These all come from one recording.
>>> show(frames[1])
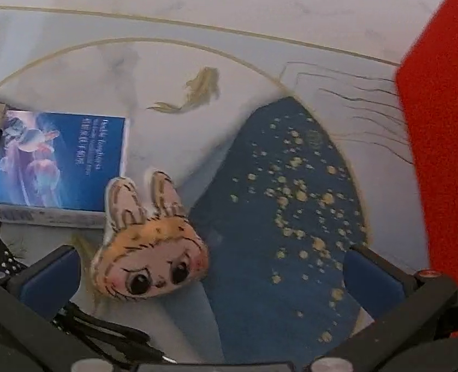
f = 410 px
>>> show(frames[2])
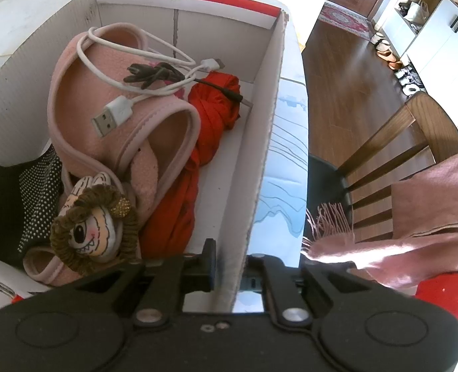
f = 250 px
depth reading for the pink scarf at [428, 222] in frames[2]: 0.324 m
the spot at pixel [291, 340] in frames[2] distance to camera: 0.048 m
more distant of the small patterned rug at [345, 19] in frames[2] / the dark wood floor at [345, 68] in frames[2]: the small patterned rug
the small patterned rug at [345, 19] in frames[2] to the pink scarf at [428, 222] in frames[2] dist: 2.534 m
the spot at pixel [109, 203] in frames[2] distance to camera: 0.138 m
